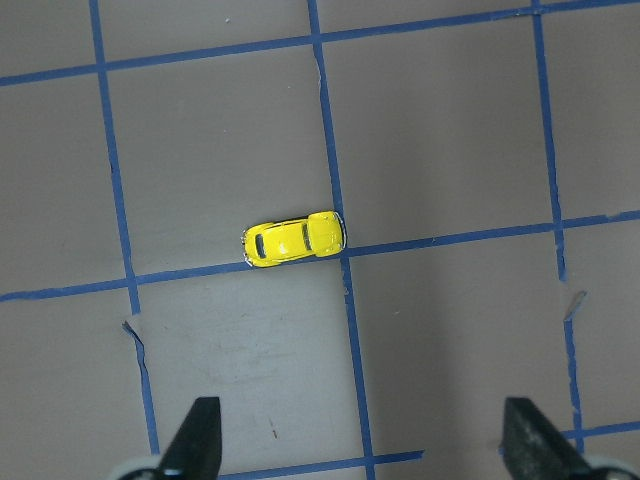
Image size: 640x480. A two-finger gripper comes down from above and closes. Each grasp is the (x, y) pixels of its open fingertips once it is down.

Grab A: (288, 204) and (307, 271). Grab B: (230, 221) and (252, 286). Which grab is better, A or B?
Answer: A

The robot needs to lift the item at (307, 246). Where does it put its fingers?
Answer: [[289, 211], [299, 267]]

